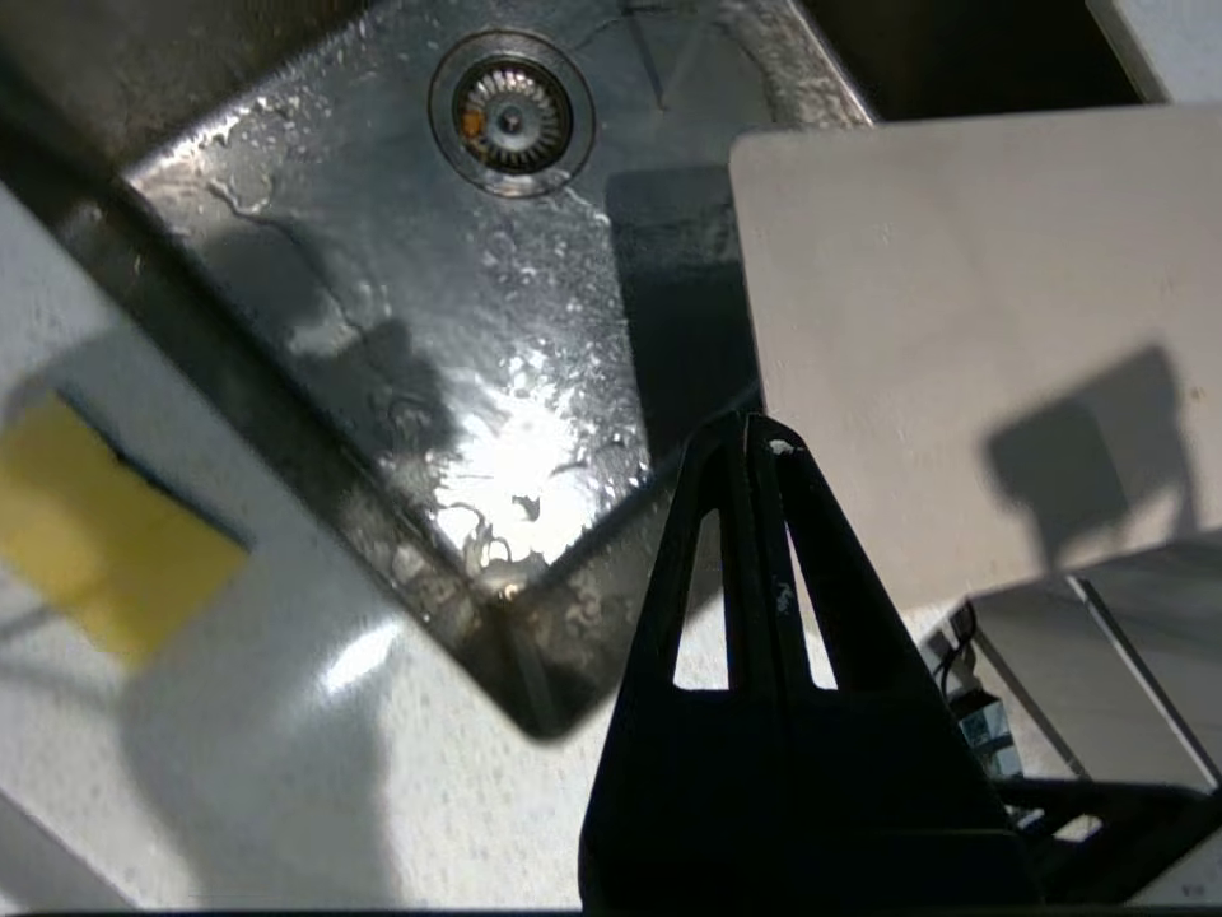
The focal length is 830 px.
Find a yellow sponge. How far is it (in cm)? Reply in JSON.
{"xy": [80, 529], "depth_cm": 30.7}
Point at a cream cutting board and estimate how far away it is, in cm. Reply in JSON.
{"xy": [1008, 333], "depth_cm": 45.9}
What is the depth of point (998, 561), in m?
0.461
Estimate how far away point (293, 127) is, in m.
0.544
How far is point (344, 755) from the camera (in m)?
0.355
